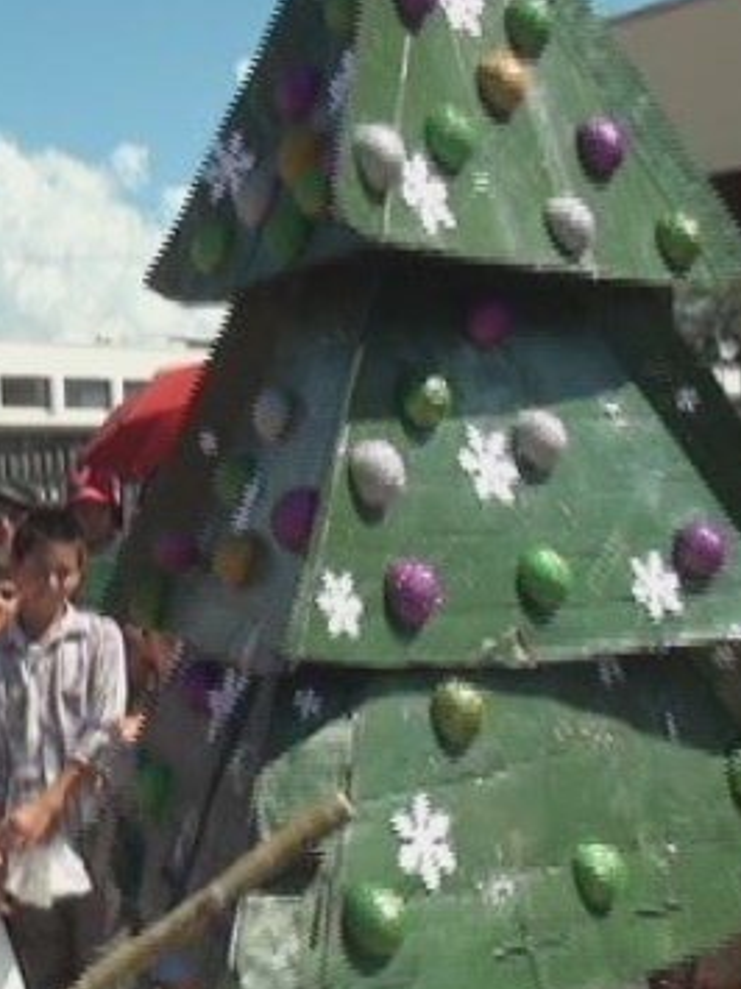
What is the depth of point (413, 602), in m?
2.891
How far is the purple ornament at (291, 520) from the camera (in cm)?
294.2
